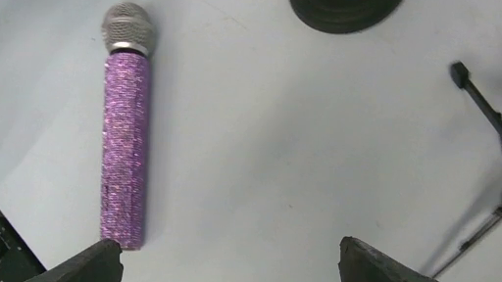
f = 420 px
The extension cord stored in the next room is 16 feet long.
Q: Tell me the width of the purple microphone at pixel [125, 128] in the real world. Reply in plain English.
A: The purple microphone at pixel [125, 128] is roughly 4.1cm across.
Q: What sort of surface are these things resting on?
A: They are on a plain, smooth, pale grey surface.
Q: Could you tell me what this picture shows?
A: A microphone with a sparkly purple handle lies on a pale surface, with a few dark objects partly visible around the edges.
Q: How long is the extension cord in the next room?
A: 16 feet
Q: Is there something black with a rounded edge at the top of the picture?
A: Yes, there is.
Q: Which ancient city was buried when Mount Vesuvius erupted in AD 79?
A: The Roman city of Pompeii was buried by the eruption.
